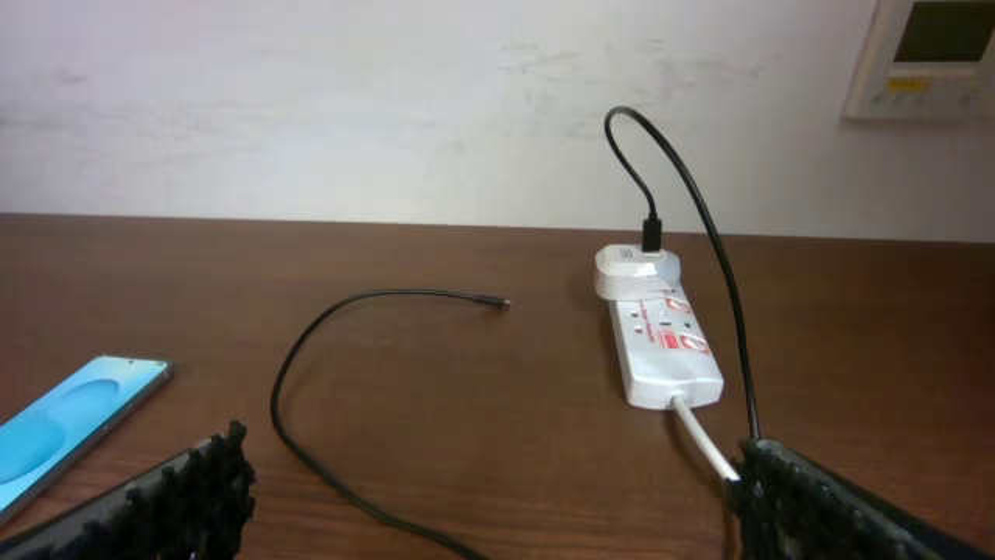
- How far would my fingertips travel in a straight line to get to the phone at <59, 427>?
- The phone at <59, 427> is 36.5 cm away.
